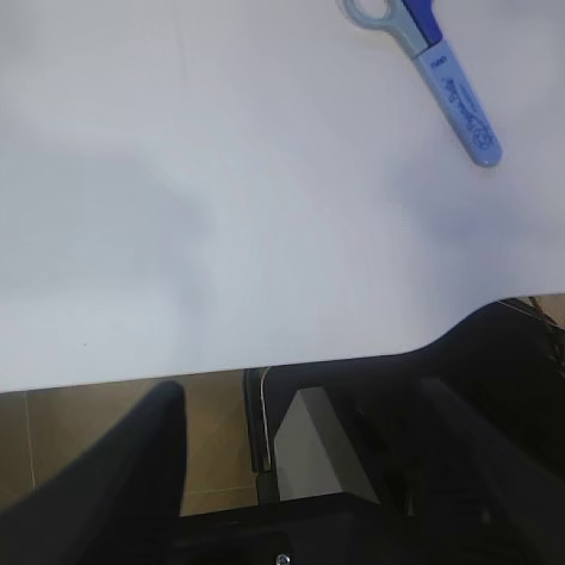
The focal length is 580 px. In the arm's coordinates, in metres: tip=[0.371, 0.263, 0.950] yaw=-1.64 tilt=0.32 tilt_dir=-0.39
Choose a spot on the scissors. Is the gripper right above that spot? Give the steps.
Scissors: pixel (410, 23)
Where the gripper would land: (256, 305)
Offset right in the picture ≈ 0.076 m
Offset up in the picture ≈ 0.144 m
Picture right, in the arm's axes = (cos(yaw), sin(yaw)) = (cos(-1.64), sin(-1.64)) = (-0.069, -0.998)
Picture up, in the arm's axes = (-sin(yaw), cos(yaw)) = (0.998, -0.069)
Move = offset right × picture right + offset up × picture up = 0.076 × (-0.069, -0.998) + 0.144 × (0.998, -0.069) = (0.138, -0.086) m
New position = tip + move = (0.371, 0.263) + (0.138, -0.086) = (0.509, 0.177) m
Length of the move = √(0.138² + (-0.086)²) = 0.163 m
Lined up (within 0.02 m)? 0.163 ≥ 0.02, so no
